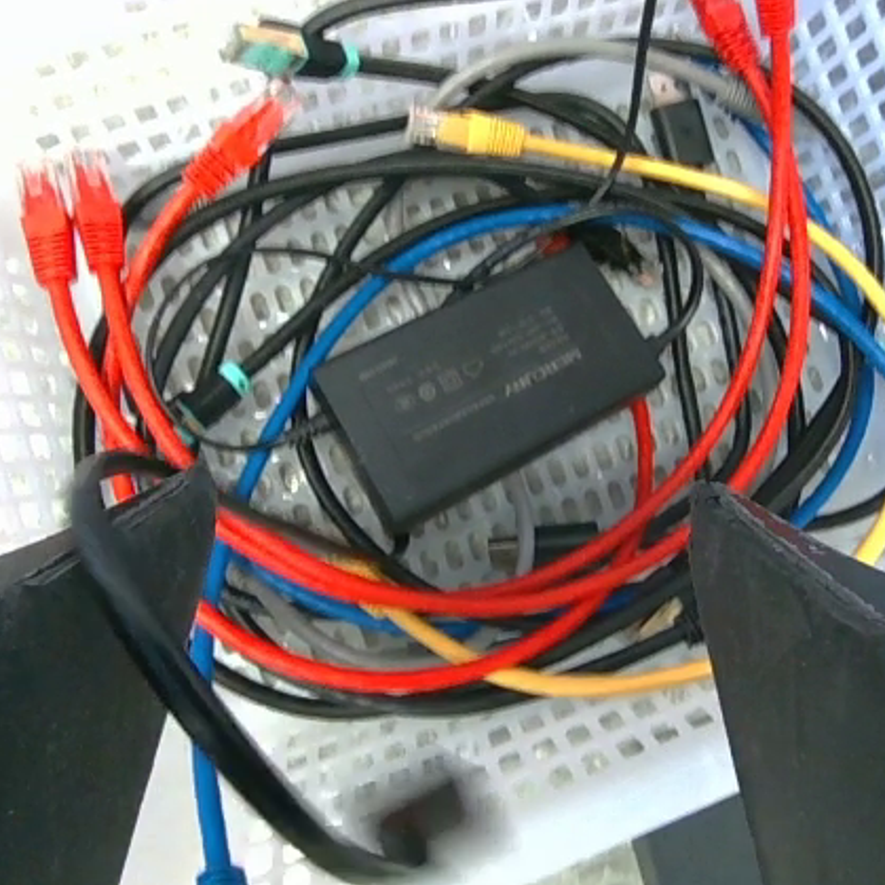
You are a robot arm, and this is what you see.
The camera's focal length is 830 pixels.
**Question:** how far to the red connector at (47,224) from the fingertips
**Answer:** 18 cm in a straight line.

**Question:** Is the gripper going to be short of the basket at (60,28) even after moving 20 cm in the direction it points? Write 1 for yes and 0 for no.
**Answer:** 0

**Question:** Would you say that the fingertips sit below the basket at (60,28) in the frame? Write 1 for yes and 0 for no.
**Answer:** 1.

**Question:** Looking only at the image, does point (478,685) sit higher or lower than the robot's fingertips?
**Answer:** Point (478,685) is lower in the image.

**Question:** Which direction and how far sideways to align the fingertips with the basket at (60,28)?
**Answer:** About 11 cm to the left, I think.

